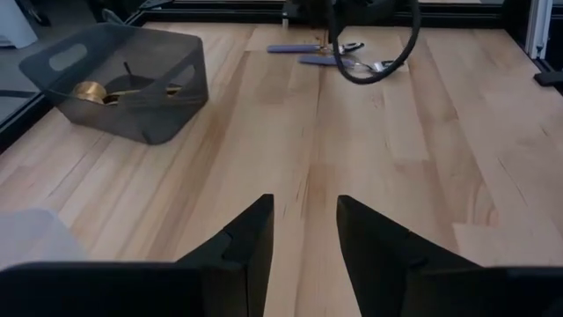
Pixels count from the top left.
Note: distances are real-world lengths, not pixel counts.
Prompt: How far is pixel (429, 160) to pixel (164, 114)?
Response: 31.1 centimeters

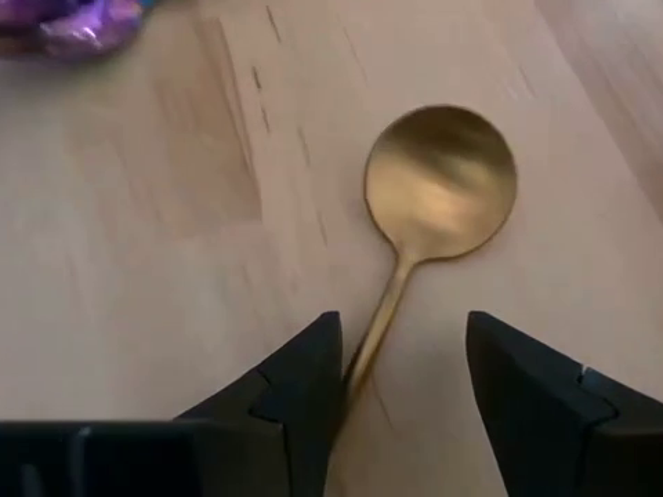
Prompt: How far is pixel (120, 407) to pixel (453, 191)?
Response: 10.7 centimeters

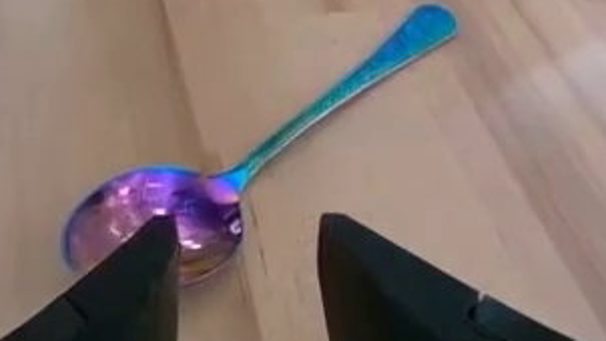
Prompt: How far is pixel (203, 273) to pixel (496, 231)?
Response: 11.3 centimeters

